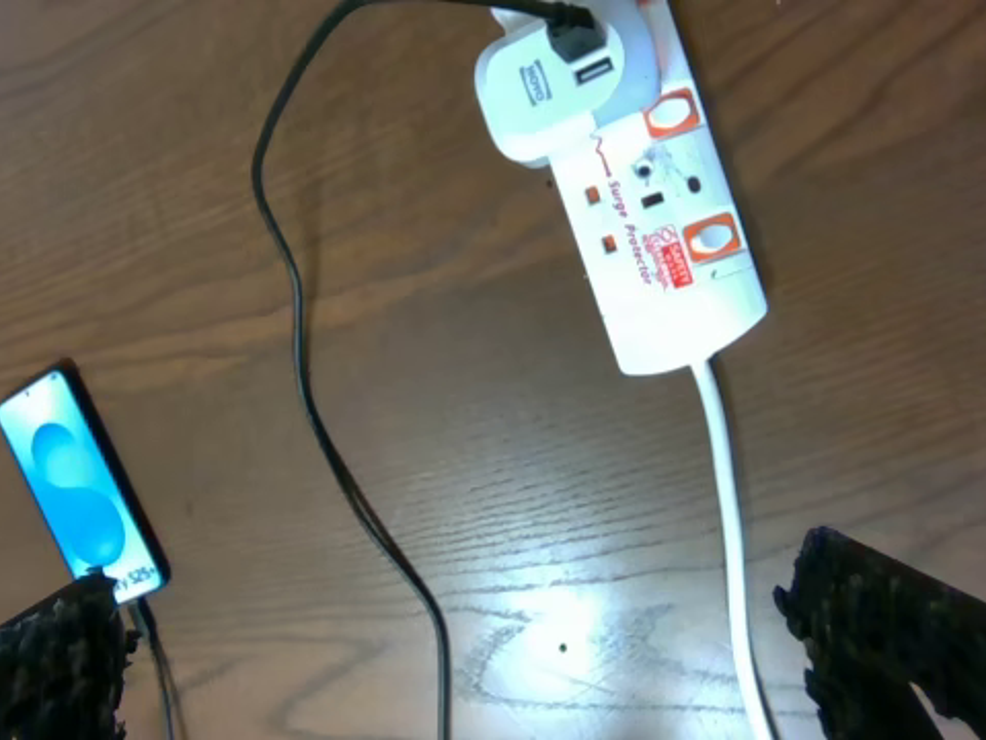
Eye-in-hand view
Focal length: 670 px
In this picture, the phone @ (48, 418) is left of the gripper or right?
left
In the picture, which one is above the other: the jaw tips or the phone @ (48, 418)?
the phone @ (48, 418)
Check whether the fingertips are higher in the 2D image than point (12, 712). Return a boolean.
true
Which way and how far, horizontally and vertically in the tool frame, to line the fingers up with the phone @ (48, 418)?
left: 25.4 cm / down: 14.0 cm
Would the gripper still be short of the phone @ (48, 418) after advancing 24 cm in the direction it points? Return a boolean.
true
